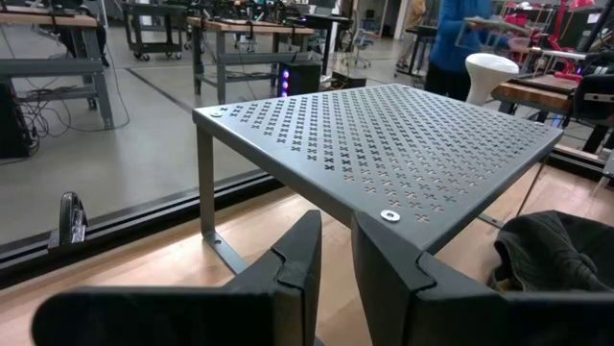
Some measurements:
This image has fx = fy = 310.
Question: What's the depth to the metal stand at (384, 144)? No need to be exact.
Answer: 0.22 m.

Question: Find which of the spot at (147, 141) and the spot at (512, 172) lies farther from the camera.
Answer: The spot at (147, 141).

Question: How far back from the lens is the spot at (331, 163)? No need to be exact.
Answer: 0.19 m.

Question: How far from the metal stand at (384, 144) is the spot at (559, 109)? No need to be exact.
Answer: 1.81 m.

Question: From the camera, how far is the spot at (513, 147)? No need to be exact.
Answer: 0.25 m.

